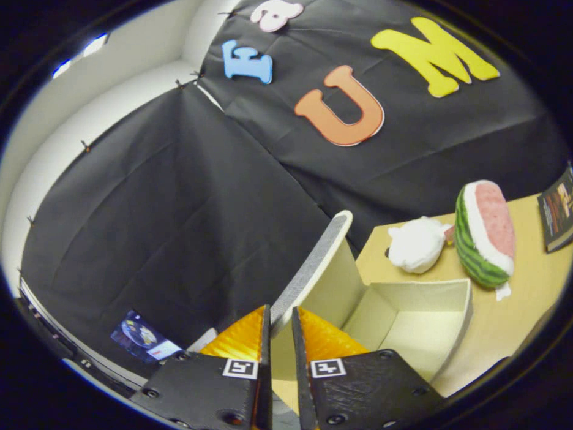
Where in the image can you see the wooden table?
(528, 303)

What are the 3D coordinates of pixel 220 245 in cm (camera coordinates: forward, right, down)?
(90.2, -31.6, 16.5)

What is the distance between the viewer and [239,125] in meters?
0.964

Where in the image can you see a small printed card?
(142, 339)

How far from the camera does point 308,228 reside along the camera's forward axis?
993mm

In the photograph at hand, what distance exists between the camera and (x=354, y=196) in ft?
2.811

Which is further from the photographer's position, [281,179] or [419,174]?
[281,179]

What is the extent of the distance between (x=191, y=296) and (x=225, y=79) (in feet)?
4.474

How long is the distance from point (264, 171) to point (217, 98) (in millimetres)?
642

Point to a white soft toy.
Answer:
(415, 244)

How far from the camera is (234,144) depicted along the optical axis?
3.110ft

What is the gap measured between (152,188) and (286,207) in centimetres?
70.1

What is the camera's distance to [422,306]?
30.2 cm

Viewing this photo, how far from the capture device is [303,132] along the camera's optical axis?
2.647ft

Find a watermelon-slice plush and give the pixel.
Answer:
(483,234)

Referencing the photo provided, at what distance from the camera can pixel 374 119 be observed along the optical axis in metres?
0.563

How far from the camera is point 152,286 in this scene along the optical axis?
0.764 m

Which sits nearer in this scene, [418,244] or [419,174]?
[418,244]

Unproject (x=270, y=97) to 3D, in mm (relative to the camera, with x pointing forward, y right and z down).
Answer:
(769, -78, -634)

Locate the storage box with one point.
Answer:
(444,339)

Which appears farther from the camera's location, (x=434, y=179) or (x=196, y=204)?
(x=196, y=204)

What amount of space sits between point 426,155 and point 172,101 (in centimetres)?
134.2

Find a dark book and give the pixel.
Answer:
[558, 207]
